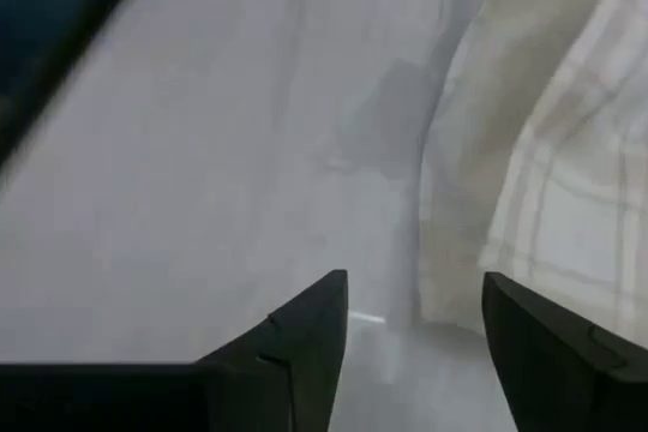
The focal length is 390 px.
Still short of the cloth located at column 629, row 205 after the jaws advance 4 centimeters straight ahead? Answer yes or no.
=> yes
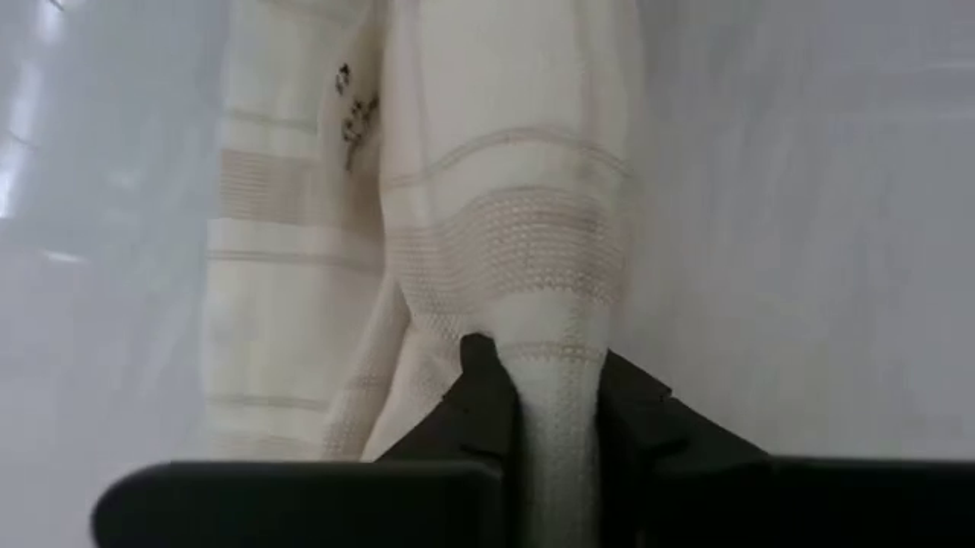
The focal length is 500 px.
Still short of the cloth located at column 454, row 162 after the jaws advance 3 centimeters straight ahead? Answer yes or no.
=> no
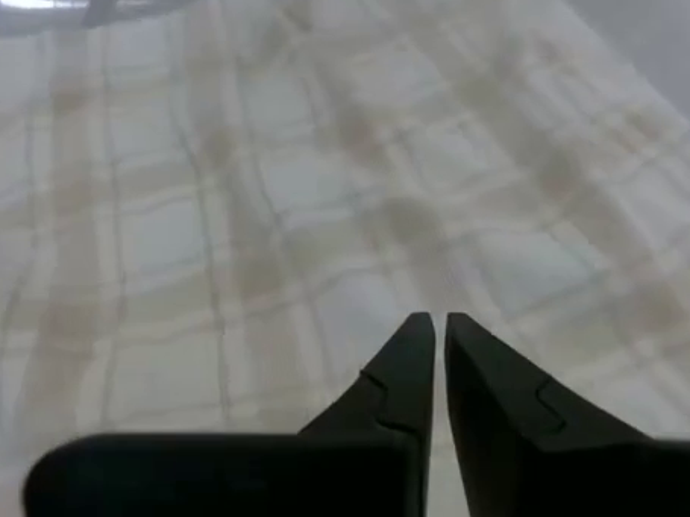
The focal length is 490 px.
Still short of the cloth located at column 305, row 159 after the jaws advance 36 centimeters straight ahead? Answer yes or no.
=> no
